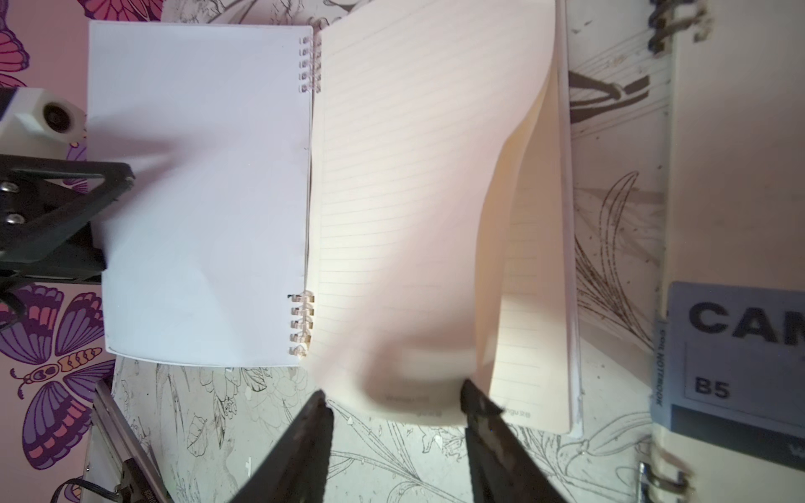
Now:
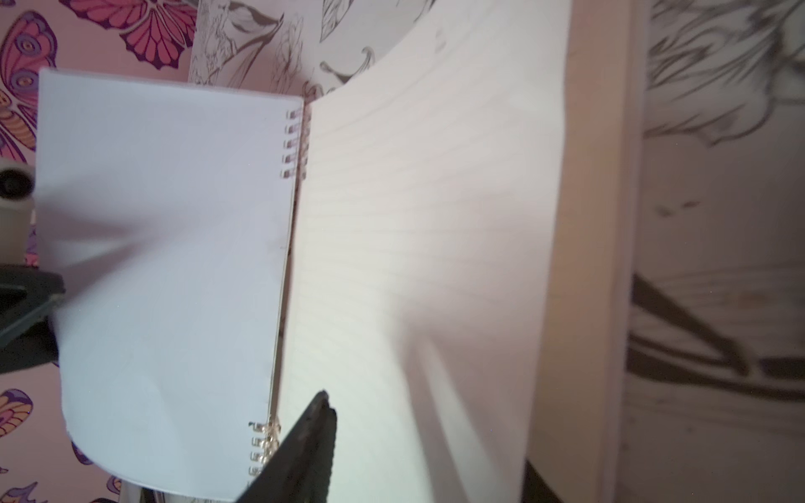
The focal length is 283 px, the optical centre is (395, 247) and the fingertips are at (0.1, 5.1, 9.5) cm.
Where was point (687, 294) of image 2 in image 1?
[590, 69]
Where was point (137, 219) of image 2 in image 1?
[177, 137]
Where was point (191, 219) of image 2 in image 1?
[222, 134]
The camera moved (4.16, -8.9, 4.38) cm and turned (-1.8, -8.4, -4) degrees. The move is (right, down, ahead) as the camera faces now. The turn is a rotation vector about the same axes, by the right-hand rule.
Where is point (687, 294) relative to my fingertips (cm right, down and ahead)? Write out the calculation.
Same point in image 1: (590, 69)
Lens distortion: small, but non-square pixels can throw off triangulation
Depth by eye ≈ 7.5 cm
Right of the camera = (x - centre x) · depth / focal length = (687 - 395) · 7.5 / 283 = 7.7 cm
Down from the camera = (y - centre y) · depth / focal length = (294 - 247) · 7.5 / 283 = 1.2 cm
From the fingertips = (right, down, depth) - fingertips = (7.7, 1.2, 7.5) - (0.1, 5.1, 9.5) = (7.6, -3.9, -2.0) cm
If I closed now, would that point be between the fingertips? no
